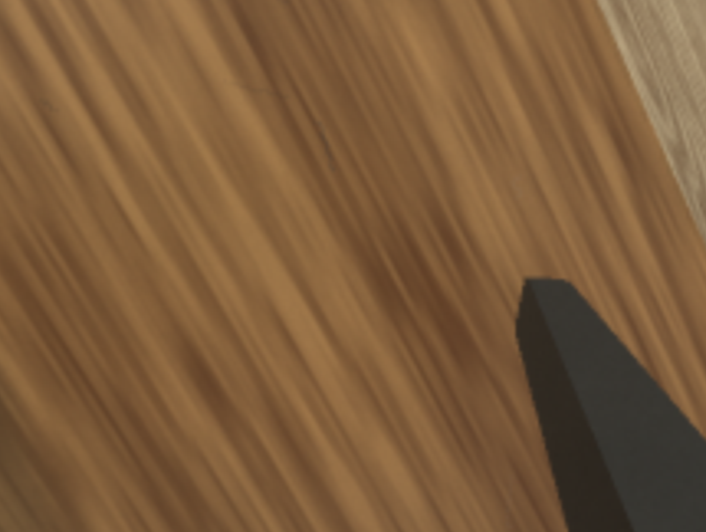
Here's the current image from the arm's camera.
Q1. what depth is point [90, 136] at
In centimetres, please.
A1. 12.5cm

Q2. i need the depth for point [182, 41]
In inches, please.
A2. 4.9in

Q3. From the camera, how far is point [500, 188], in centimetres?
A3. 14.0cm

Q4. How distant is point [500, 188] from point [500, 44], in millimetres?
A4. 23mm

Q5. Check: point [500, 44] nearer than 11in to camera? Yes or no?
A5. Yes

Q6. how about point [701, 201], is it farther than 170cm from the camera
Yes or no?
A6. No

